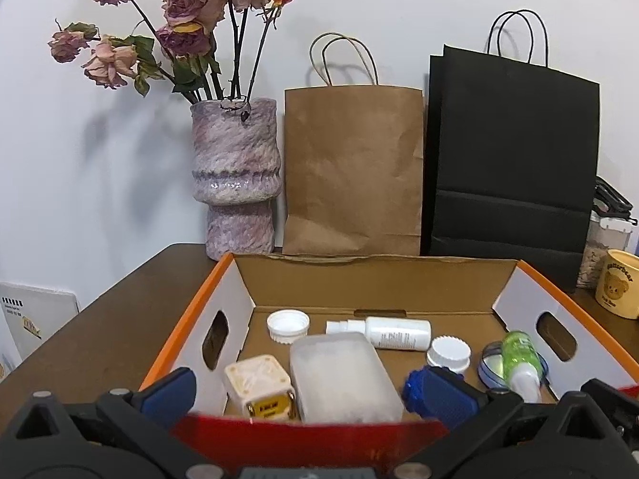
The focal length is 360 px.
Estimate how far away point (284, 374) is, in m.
0.247
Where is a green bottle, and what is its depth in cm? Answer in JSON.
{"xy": [520, 358], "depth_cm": 22.9}
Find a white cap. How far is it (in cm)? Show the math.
Position in the image: (287, 325)
Opposite edges: (267, 326), (308, 326)
Size in the image = 308 - 267 = 41 px
Actual size ≈ 3.9 cm
Depth = focal length · actual size / size in the image = 360 · 3.9 / 41 = 34.2 cm
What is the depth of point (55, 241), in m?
0.708
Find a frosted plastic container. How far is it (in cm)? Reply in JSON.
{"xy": [342, 378], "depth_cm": 23.5}
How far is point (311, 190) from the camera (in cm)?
52.1
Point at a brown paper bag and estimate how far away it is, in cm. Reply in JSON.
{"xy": [353, 170], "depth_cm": 48.9}
